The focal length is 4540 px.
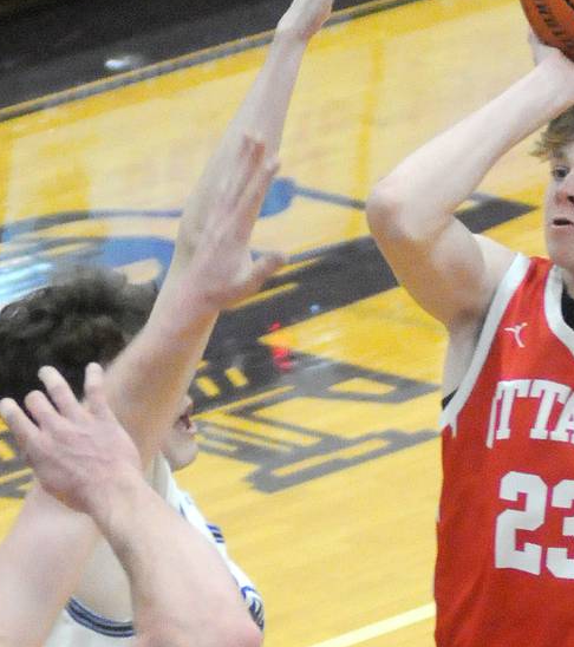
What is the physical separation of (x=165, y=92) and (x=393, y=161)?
3.21 meters

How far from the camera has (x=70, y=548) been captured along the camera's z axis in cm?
636

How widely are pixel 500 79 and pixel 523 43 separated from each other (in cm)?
135

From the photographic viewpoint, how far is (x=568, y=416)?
7.67m

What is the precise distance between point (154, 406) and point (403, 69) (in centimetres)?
1716

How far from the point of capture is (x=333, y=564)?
1396 cm

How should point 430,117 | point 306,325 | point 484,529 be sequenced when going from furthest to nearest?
point 430,117
point 306,325
point 484,529

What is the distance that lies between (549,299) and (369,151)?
42.8 ft

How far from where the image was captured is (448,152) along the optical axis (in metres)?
7.64

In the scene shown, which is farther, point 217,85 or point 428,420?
point 217,85

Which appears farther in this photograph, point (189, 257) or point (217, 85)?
point (217, 85)

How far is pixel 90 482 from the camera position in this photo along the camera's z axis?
522 cm

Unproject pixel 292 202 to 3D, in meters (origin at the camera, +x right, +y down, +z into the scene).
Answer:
(0.02, -0.54, 20.15)

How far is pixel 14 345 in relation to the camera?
24.1 ft

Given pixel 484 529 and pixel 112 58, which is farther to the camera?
pixel 112 58

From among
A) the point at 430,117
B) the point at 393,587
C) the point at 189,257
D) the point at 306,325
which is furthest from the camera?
the point at 430,117

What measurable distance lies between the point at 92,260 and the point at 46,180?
8.21 feet

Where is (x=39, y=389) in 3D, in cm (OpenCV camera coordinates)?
(-40, 10, 726)

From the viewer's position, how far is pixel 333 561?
1400 cm

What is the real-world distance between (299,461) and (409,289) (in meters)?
7.50

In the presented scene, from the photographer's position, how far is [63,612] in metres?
7.58

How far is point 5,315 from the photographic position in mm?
7537

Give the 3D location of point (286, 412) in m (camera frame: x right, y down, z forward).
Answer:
(0.00, 0.32, 16.22)
